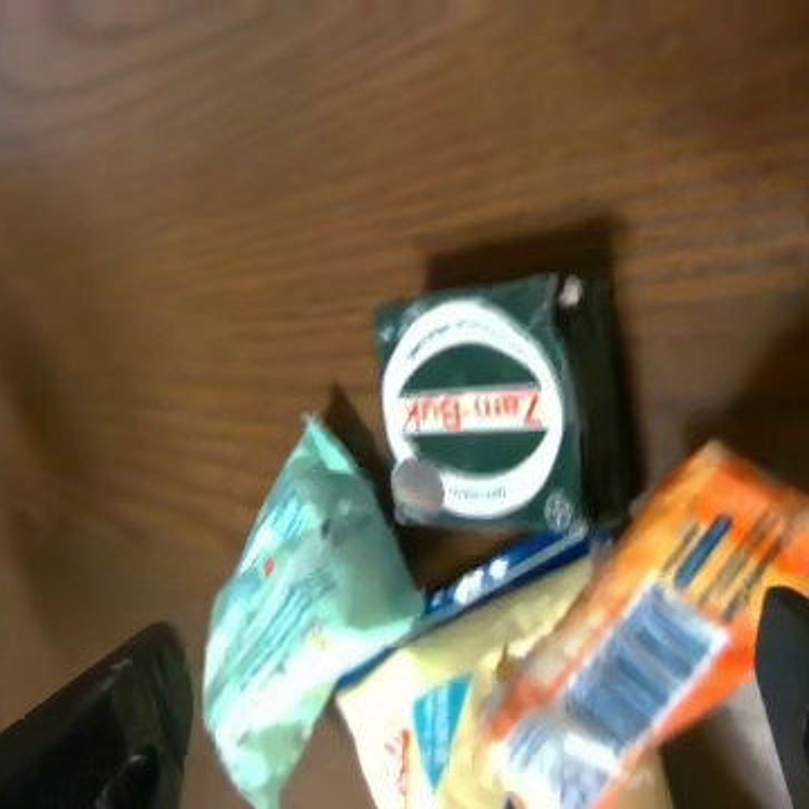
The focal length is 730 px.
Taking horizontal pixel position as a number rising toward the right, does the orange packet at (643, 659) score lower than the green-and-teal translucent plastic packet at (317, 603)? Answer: no
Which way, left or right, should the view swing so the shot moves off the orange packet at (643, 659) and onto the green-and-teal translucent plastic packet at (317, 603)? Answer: left
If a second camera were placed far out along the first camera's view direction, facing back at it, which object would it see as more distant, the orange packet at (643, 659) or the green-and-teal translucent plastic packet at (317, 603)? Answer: the orange packet
